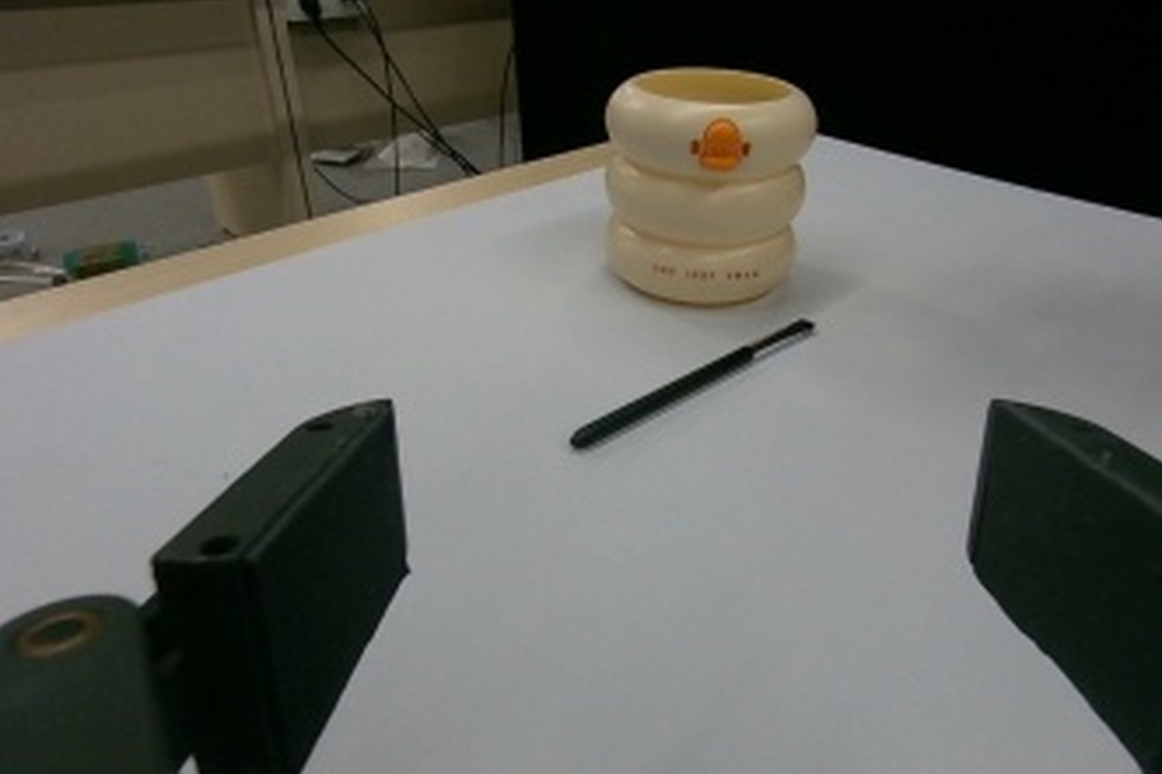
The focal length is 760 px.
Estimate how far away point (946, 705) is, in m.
0.204
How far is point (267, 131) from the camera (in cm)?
149.3
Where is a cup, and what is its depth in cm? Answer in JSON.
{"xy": [712, 127], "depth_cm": 33.3}
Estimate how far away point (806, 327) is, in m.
0.368
